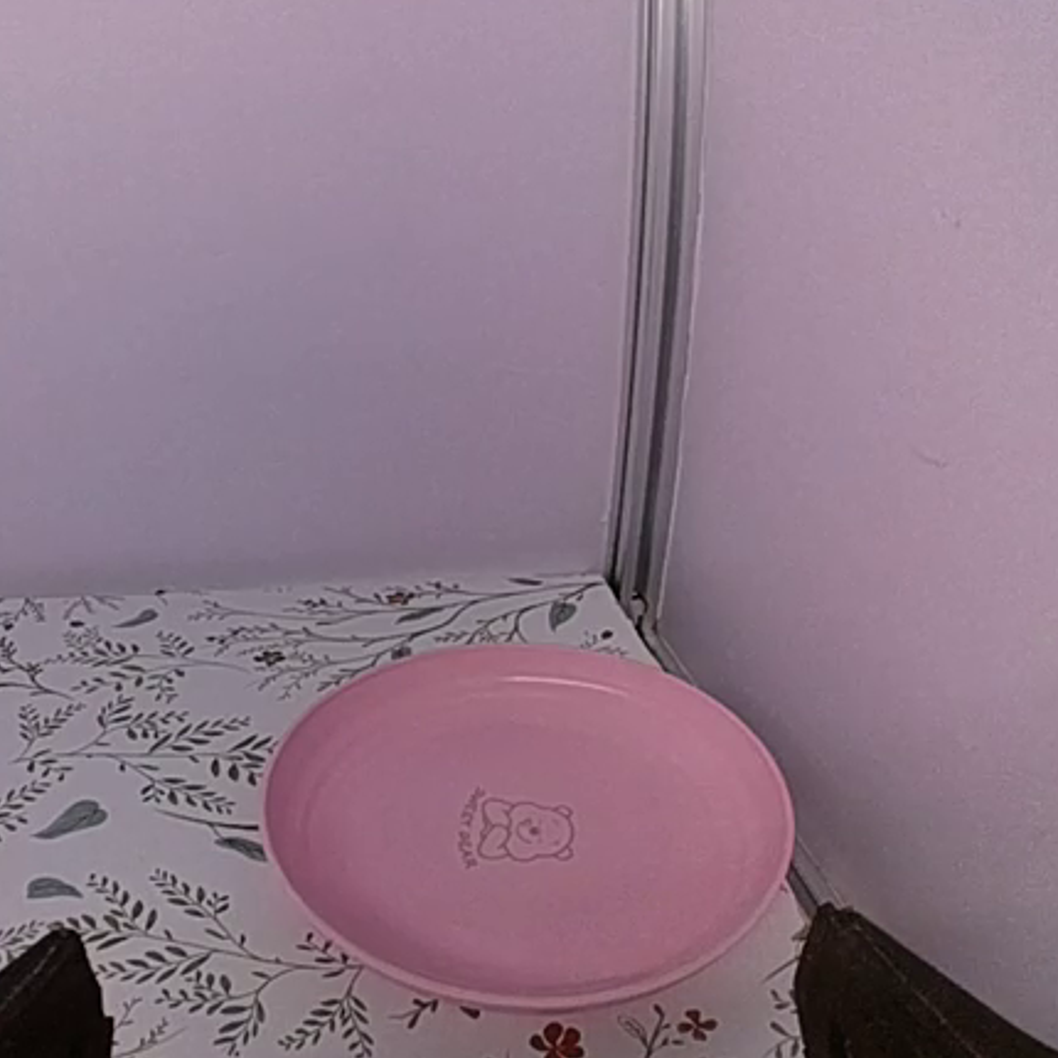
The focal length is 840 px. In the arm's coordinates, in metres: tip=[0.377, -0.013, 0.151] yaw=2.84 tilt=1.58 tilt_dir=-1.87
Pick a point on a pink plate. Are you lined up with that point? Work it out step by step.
Pink plate: at (525, 827)
Going straight down, the gripper lands: below the image
Error right in the image ≈ 0.030 m
Error up in the image ≈ 0.176 m
Image right, in the arm's axes = (cos(yaw), sin(yaw)) = (cos(2.84), sin(2.84)) = (-0.955, 0.297)
Image up, in the arm's axes = (-sin(yaw), cos(yaw)) = (-0.297, -0.955)
Move = error right * image right + error up * image up = 0.030 * (-0.955, 0.297) + 0.176 * (-0.297, -0.955) = (-0.081, -0.159) m
Target = tip + move = (0.377, -0.013) + (-0.081, -0.159) = (0.296, -0.172) m
Length of the move = sqrt((-0.081)^2 + (-0.159)^2) = 0.178 m
Lined up (within 0.02 m)? 0.178 >= 0.02, so no
